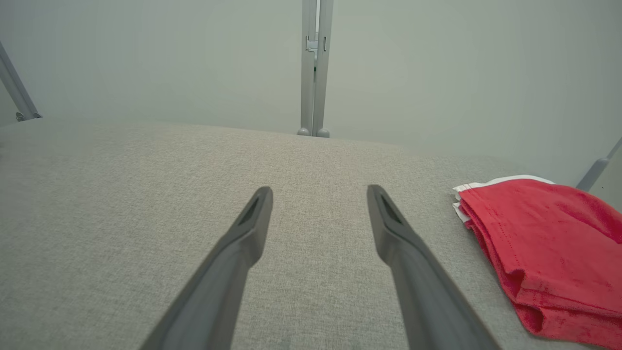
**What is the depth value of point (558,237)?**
8.0 inches

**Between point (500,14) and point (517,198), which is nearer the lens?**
Point (517,198)

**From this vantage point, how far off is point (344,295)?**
7.3 inches

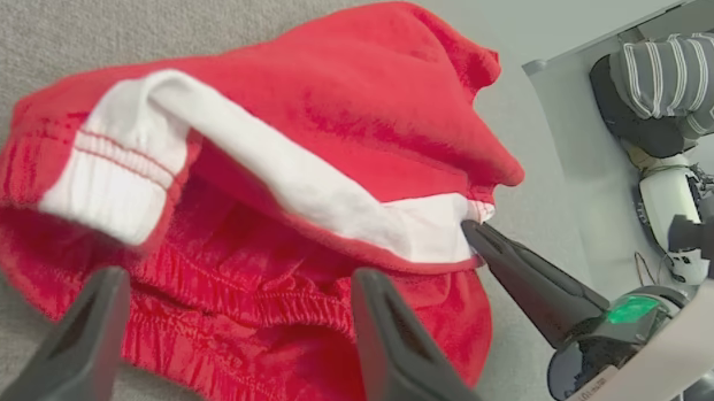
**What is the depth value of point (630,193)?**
103.1 inches

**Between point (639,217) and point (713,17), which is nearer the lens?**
Point (639,217)

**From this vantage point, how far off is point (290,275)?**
7.7 inches

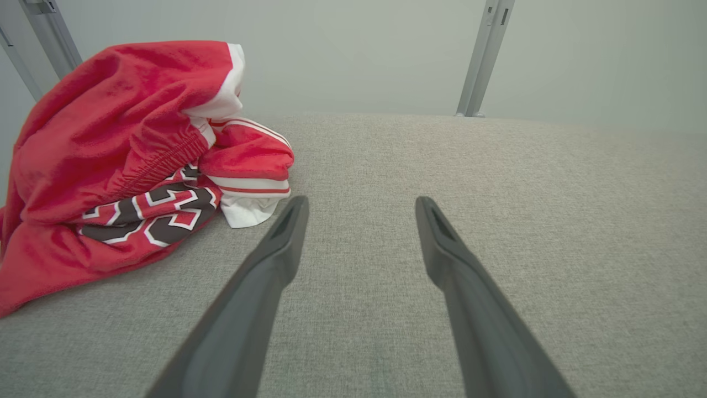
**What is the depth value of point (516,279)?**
7.2 inches

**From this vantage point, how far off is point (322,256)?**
7.6 inches

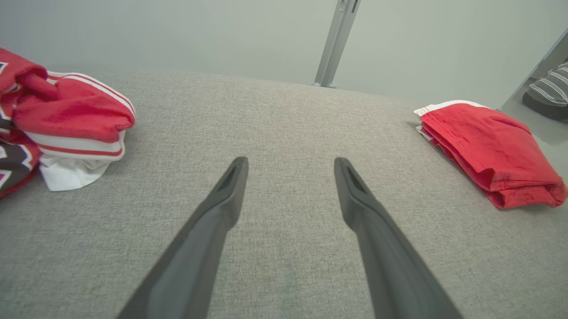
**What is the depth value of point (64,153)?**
5.5 inches

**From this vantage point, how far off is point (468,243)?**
7.3 inches

